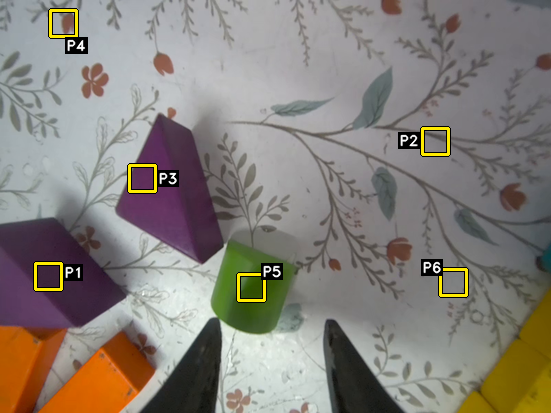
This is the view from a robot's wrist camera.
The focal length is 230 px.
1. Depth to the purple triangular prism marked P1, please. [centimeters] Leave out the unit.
10.5
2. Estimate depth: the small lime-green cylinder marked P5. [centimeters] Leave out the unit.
9.9
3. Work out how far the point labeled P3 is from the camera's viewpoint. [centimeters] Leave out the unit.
8.9
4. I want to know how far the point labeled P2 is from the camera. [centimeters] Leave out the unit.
10.7
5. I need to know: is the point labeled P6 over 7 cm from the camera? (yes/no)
yes
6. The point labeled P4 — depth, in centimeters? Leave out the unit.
11.9
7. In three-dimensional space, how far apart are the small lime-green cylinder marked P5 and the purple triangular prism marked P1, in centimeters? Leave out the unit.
9.5
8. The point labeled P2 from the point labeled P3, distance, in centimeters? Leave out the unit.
12.7
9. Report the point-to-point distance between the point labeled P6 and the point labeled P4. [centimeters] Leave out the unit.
23.2
